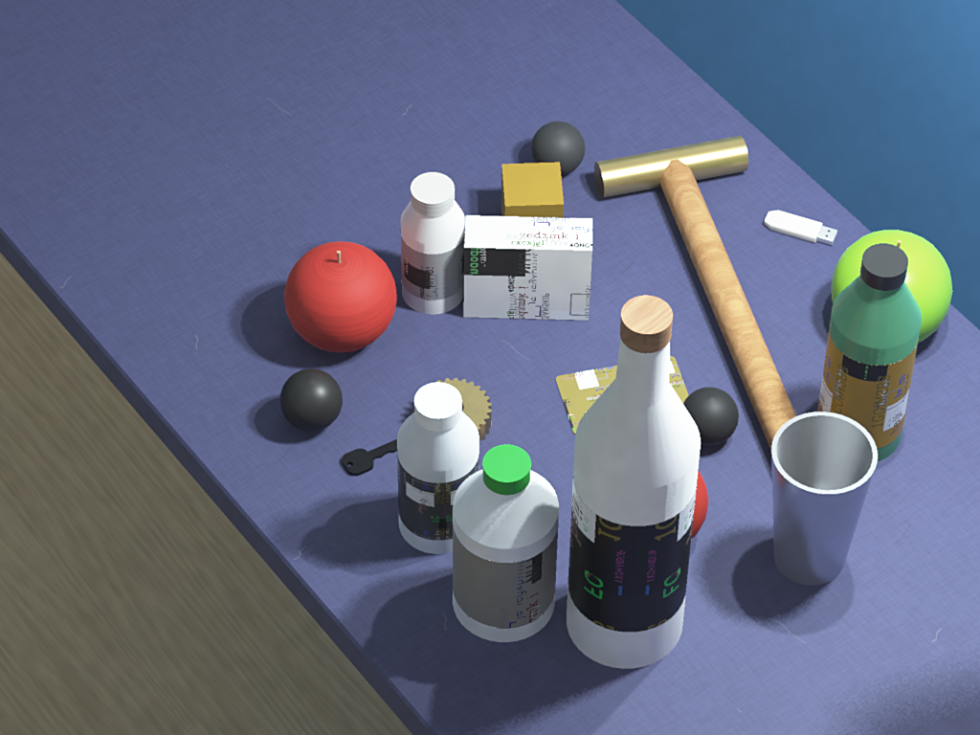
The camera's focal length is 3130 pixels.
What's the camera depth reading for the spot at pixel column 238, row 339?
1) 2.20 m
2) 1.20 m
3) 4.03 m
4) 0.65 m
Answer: 1)
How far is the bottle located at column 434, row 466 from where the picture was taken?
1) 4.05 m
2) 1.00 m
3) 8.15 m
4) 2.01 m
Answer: 4)
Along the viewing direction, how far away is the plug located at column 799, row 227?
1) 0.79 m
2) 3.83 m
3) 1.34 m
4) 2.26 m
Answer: 4)
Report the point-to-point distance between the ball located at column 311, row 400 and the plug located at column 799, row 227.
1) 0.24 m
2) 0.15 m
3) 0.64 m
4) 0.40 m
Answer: 4)
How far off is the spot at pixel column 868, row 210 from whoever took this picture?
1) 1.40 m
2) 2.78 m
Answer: 2)
